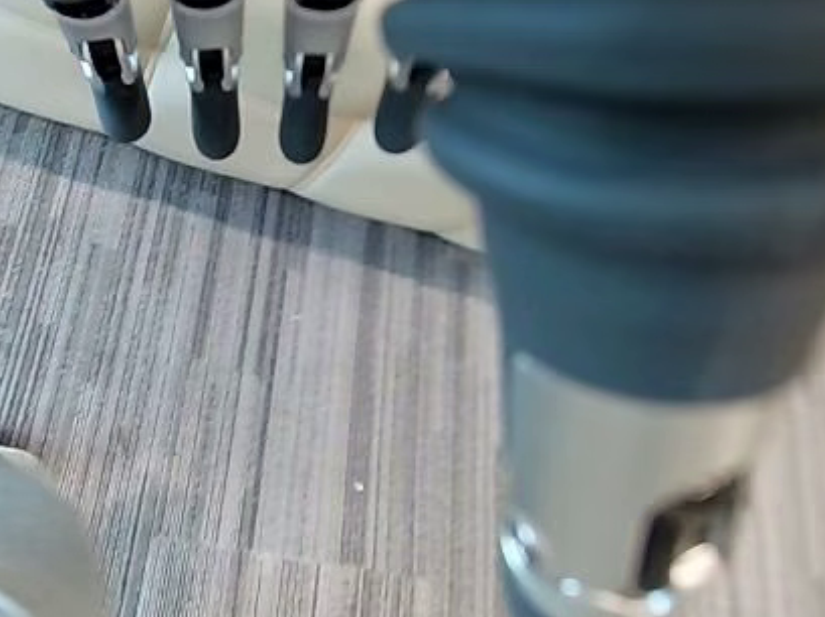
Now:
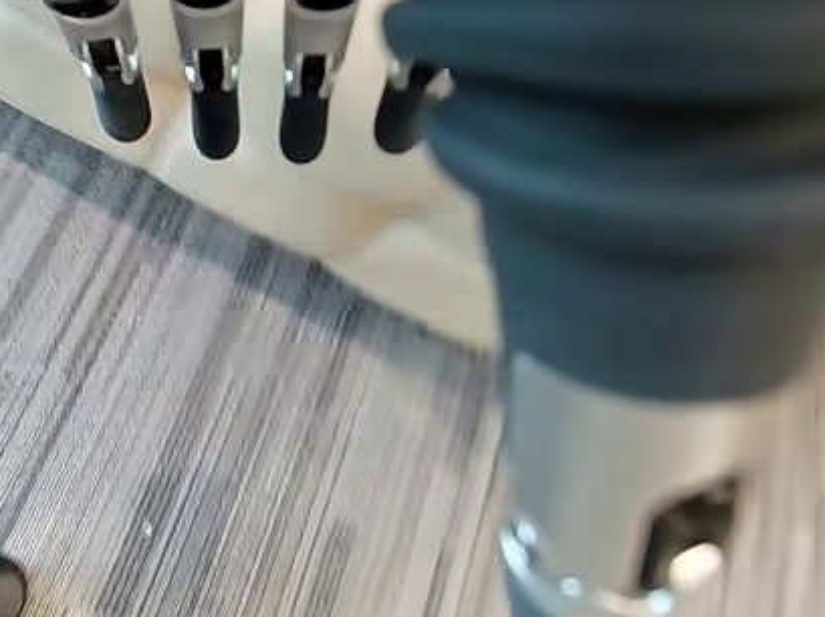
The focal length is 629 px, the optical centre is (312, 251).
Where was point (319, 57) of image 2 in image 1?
on the gripper
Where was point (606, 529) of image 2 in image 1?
on the gripper
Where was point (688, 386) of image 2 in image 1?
on the gripper
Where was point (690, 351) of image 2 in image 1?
on the gripper
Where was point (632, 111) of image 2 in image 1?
on the gripper
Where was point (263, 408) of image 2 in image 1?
[432, 377]
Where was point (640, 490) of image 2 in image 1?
on the gripper
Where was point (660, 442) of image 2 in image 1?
on the gripper
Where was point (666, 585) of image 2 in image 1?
on the gripper
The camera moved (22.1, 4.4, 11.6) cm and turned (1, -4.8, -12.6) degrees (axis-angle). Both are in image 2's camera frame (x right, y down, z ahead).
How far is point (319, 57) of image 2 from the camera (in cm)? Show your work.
In image 1: it moves with the camera, so can't triangulate
Depth by eye ~ 15.6 cm
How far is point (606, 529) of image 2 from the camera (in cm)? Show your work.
In image 1: it moves with the camera, so can't triangulate
Depth by eye ~ 7.3 cm
